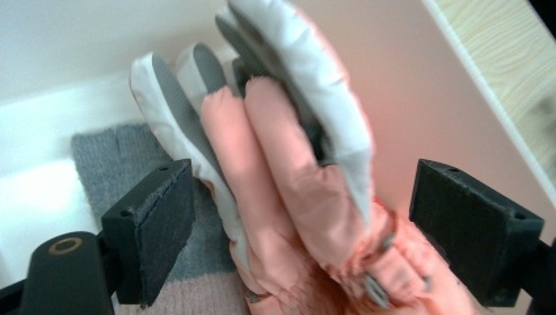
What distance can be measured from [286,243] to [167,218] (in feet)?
0.294

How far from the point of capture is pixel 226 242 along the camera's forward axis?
0.653ft

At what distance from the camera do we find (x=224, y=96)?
147mm

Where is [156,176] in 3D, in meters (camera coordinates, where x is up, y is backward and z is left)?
(-0.005, -0.083, 0.035)

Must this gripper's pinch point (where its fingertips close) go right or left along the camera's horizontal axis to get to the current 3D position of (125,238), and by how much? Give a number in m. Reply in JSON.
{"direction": "left", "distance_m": 0.044}

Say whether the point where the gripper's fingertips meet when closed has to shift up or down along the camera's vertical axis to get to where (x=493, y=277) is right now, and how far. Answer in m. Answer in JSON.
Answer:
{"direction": "down", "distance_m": 0.021}

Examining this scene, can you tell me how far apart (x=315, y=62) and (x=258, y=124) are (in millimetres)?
40

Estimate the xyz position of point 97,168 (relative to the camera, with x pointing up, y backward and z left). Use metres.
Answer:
(-0.007, -0.188, 0.120)

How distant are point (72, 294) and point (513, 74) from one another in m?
0.546

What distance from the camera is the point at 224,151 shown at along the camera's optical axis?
0.475 ft

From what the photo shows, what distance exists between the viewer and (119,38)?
0.589 feet

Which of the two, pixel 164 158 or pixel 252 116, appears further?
pixel 164 158

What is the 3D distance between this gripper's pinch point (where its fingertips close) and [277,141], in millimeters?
29

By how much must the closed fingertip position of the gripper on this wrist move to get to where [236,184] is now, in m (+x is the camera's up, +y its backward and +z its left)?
(-0.006, -0.033, 0.031)

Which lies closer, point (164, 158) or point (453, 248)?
point (453, 248)

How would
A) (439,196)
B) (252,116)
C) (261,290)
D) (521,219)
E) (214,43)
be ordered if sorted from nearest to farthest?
(521,219) < (439,196) < (252,116) < (261,290) < (214,43)

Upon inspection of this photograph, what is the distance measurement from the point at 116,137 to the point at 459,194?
0.203 metres

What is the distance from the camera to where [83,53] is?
0.179 m

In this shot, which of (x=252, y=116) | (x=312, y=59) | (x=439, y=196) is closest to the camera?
(x=439, y=196)

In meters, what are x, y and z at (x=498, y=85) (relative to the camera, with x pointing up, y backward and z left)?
(0.099, -0.390, -0.305)

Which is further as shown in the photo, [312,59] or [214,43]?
[214,43]

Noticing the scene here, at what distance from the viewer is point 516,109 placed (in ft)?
1.271

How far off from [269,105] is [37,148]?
157 mm

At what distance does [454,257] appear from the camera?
0.261 feet

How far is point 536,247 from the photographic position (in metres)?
0.065

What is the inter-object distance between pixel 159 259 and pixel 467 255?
0.081 m

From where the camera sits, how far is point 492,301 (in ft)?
0.226
